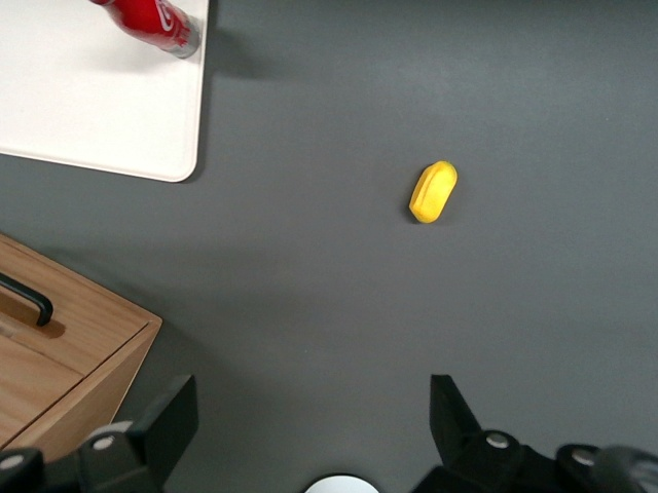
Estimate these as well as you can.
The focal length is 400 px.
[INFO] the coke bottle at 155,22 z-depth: 0.398 meters
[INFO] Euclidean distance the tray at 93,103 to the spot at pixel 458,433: 0.589 meters
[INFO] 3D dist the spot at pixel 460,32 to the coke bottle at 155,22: 0.351 meters
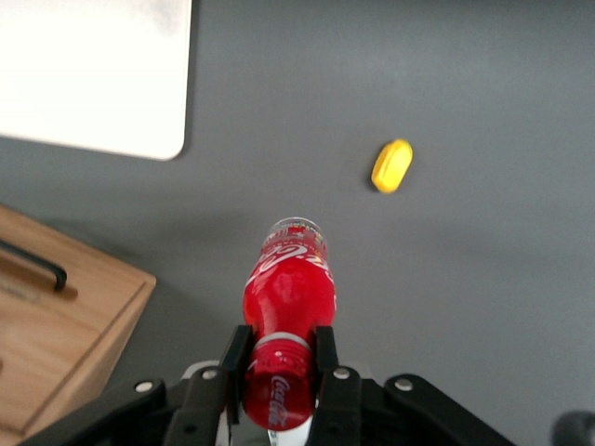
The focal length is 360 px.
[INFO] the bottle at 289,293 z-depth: 0.163 meters
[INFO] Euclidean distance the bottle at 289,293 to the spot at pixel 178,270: 0.495 meters
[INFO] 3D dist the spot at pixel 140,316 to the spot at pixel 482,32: 0.715 meters
